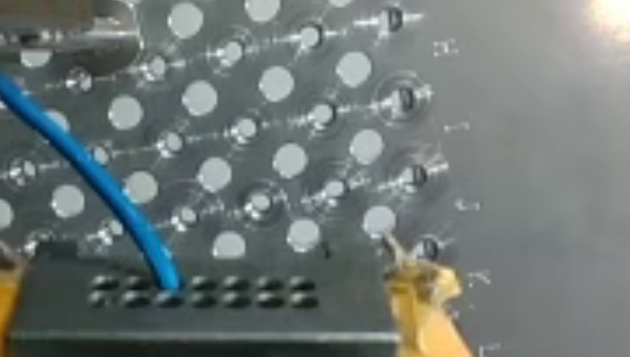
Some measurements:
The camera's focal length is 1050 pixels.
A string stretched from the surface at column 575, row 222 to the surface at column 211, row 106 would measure 109 millimeters.
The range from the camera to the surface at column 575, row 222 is 310 millimeters.
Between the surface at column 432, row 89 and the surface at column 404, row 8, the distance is 23 millimeters.
